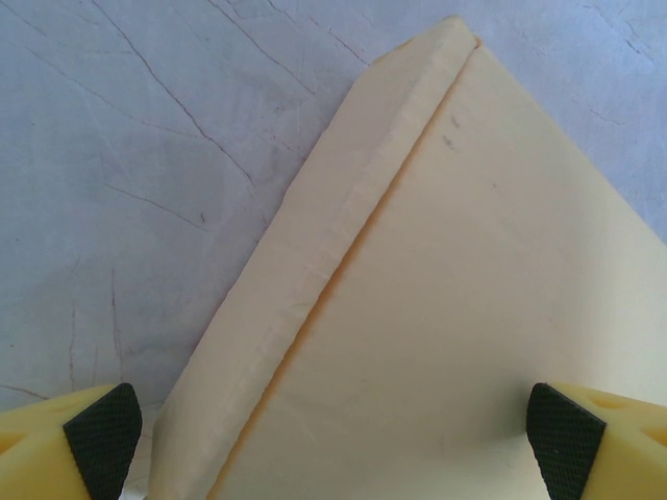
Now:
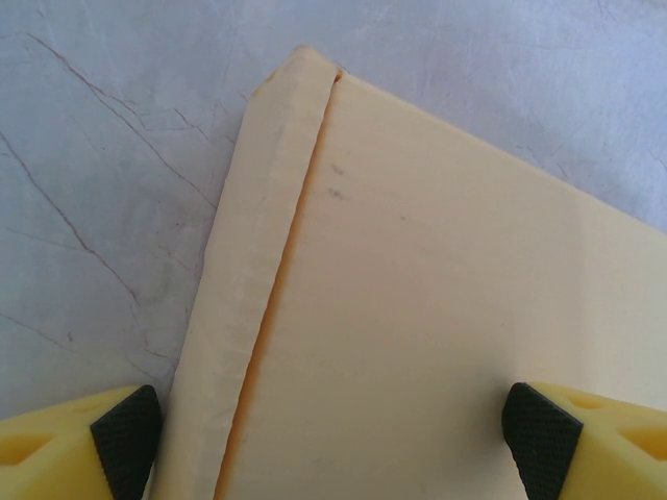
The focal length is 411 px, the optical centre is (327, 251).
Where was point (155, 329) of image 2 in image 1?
[271, 208]
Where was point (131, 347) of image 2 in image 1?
[253, 225]
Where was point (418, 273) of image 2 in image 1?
[517, 111]
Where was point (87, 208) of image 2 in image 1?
[201, 98]
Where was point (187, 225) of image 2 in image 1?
[286, 109]
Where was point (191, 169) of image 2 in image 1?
[283, 54]
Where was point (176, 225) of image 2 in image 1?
[277, 109]
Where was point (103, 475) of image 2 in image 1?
on the gripper
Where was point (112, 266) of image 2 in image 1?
[228, 151]
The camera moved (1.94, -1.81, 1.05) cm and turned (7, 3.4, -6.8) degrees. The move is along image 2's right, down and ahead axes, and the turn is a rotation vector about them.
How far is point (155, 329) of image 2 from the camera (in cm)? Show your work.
Match in image 1: (271, 208)
Lens distortion: small
With the camera's turn undone = (271, 208) rotated by (-7, -3.4, 6.8) degrees = (249, 250)
Shift in x = 249 - 155 = 94 px
Pixels from centre = 249 - 327 = -78 px
Depth = (focal length × move right - pixels from centre × move ahead) / shift = (411 × 1.94 - (-78) × 1.05) / 94 = (797.34 - (-81.9)) / 94 = 879.24 / 94 = 9.4 cm
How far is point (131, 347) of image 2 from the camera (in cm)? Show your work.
Match in image 1: (253, 225)
Lens distortion: small
With the camera's turn undone = (253, 225) rotated by (-7, -3.4, 6.8) degrees = (228, 265)
Shift in x = 228 - 131 = 97 px
Pixels from centre = 228 - 327 = -99 px
Depth = (focal length × move right - pixels from centre × move ahead) / shift = (411 × 1.94 - (-99) × 1.05) / 97 = (797.34 - (-103.95)) / 97 = 901.29 / 97 = 9.3 cm
